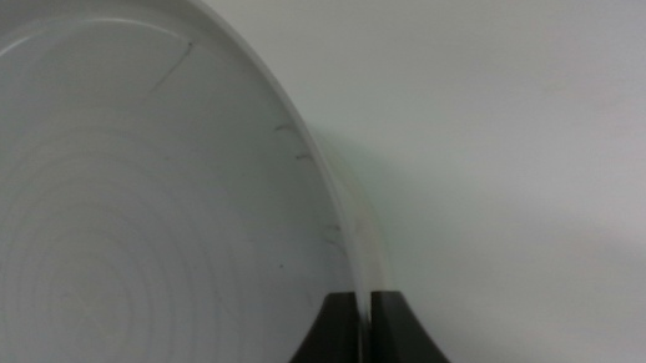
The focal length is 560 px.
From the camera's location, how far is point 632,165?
0.202 m

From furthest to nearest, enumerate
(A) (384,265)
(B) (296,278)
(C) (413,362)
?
(A) (384,265), (B) (296,278), (C) (413,362)

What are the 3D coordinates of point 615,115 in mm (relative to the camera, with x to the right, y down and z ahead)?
(107, -24, 205)

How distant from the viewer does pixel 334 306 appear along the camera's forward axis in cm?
10.6

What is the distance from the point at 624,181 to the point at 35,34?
19.7 centimetres

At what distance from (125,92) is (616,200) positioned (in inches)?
6.70

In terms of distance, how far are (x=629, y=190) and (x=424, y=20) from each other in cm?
10.1

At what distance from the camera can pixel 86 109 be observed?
0.496 ft

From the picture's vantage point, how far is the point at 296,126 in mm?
219

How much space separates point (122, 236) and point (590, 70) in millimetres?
172

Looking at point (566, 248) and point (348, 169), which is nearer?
point (566, 248)

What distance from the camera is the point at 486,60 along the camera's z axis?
0.719 ft

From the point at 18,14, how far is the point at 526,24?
17.2cm

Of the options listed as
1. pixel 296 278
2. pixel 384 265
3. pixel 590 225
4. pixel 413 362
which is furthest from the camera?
pixel 384 265

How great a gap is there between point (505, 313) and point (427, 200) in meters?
0.052

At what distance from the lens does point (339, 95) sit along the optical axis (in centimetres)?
23.6

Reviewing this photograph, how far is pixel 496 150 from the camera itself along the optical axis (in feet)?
0.711

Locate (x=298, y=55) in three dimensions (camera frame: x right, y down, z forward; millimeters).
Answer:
(-10, -54, 242)

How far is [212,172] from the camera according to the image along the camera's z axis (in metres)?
0.140

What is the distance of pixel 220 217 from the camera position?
5.50 inches

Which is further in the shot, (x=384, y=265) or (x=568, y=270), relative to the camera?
(x=384, y=265)

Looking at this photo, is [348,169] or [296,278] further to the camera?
[348,169]

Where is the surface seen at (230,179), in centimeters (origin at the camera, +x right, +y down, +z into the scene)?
(-2.3, -0.1, 13.9)
